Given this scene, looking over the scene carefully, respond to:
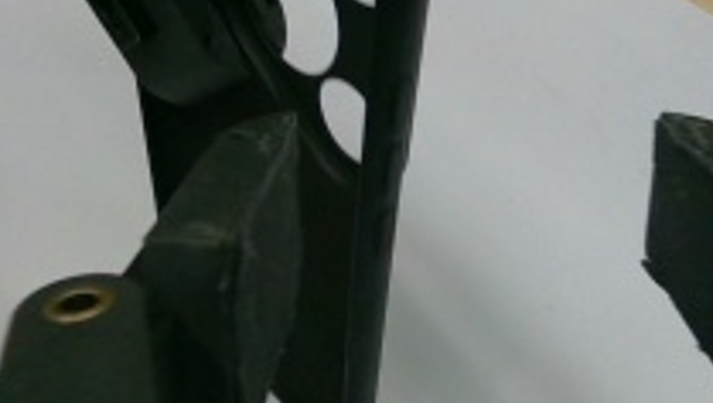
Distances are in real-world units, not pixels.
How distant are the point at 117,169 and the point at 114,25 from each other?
209 millimetres

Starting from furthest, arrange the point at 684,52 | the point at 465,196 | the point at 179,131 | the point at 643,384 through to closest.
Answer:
the point at 684,52, the point at 465,196, the point at 643,384, the point at 179,131

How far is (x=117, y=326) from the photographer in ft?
0.214

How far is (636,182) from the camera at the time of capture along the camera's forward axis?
346 millimetres

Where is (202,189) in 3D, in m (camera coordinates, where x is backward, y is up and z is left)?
(-0.080, 0.001, 0.016)

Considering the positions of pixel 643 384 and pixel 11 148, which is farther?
pixel 11 148

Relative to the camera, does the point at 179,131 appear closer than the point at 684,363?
Yes

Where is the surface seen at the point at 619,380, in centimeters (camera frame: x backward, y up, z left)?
(-28.1, -6.7, -10.0)

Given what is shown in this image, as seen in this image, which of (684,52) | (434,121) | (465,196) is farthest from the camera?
(684,52)

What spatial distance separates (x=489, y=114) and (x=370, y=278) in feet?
0.800

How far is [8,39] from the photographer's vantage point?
405 millimetres

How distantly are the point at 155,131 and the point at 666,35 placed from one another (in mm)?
347

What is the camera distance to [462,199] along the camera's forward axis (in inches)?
13.31

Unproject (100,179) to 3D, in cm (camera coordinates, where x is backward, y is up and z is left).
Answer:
(-34.3, 1.1, 11.4)

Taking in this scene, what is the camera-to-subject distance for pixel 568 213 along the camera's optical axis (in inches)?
13.13

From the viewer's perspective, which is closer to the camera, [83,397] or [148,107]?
[83,397]

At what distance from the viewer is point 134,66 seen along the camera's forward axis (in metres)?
0.156

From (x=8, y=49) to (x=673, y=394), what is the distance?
1.183 ft

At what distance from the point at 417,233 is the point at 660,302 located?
0.344ft

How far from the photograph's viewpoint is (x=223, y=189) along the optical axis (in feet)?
0.260

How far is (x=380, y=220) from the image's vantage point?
0.137 metres

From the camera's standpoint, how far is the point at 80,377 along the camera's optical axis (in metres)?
0.060

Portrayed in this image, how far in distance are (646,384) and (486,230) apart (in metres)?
0.090
